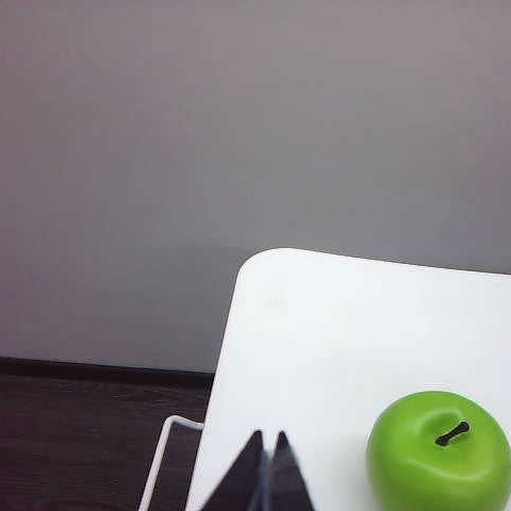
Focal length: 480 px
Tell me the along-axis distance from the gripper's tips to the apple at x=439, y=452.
Something like 10.5 cm.
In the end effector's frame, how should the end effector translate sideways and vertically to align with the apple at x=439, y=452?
You'd move 7.2 cm right and 13.0 cm down.
